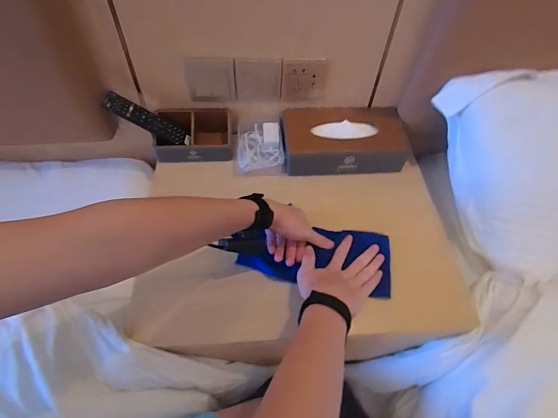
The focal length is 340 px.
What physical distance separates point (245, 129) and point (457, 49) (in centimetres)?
42.9

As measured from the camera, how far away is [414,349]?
0.606 metres

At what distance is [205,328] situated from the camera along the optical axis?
20.31 inches

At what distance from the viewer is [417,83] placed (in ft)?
2.217

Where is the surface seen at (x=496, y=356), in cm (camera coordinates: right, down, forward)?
(34.3, 23.3, 54.2)

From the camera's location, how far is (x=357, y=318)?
531 mm

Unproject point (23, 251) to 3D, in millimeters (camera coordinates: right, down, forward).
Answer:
(-216, 36, 291)

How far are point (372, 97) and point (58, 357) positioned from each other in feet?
2.313

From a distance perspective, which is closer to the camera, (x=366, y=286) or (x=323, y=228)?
(x=366, y=286)

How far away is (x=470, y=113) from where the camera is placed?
0.612m

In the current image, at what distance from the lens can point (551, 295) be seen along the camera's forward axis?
58.2cm

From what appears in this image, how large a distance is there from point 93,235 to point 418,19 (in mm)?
603

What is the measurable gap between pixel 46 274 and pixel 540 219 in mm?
716

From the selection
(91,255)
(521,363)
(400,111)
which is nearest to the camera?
(91,255)

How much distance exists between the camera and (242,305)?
0.538 metres

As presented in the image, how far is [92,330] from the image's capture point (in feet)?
1.660

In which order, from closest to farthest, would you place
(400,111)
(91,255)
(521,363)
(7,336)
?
(91,255) < (7,336) < (521,363) < (400,111)

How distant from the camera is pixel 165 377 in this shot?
51.3 centimetres

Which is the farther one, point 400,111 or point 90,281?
point 400,111

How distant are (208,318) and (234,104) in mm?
415

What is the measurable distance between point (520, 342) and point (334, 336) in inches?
14.98

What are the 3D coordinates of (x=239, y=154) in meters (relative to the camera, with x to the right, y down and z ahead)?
(-0.079, -0.110, 0.695)

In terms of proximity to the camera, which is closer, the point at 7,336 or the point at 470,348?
the point at 7,336
